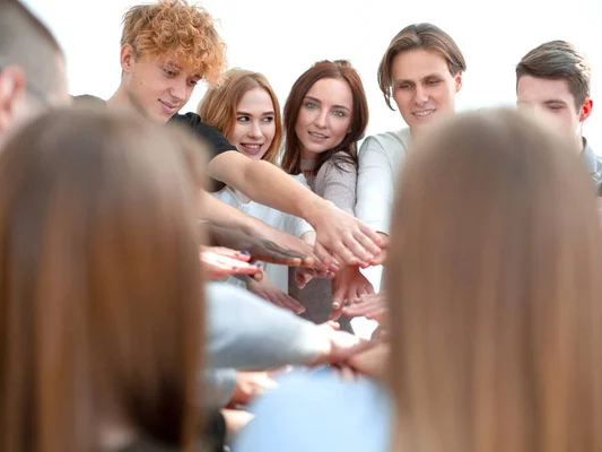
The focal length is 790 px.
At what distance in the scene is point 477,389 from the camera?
622 mm

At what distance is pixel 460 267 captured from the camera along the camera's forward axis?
2.08 feet

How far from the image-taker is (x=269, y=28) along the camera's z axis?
3.63 metres

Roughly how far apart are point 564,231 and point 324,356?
46 centimetres

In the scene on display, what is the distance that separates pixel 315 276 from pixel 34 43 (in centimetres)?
109

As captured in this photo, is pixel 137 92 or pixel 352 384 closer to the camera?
pixel 352 384

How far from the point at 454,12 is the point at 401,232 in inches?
128

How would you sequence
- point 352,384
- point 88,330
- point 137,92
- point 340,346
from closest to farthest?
point 88,330 < point 352,384 < point 340,346 < point 137,92

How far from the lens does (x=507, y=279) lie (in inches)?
24.8

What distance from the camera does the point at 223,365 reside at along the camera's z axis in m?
0.88

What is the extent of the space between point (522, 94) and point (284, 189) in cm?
76

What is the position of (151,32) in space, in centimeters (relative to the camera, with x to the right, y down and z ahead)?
(-42, -54, 221)

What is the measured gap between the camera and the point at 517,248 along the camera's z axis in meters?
0.63

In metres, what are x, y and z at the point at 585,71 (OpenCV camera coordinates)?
(0.79, -0.43, 2.20)

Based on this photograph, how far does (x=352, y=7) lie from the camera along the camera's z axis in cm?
369

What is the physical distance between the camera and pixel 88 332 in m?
0.61

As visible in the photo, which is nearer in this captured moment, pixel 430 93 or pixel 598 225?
pixel 598 225

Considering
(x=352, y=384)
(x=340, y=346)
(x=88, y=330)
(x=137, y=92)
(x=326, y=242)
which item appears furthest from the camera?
(x=137, y=92)

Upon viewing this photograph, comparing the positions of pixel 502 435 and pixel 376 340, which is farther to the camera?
pixel 376 340

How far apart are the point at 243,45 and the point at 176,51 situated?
144 centimetres

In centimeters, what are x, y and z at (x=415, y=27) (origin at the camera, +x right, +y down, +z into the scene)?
(36, -62, 248)

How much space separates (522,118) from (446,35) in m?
1.86

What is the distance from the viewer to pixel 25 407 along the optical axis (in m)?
0.61
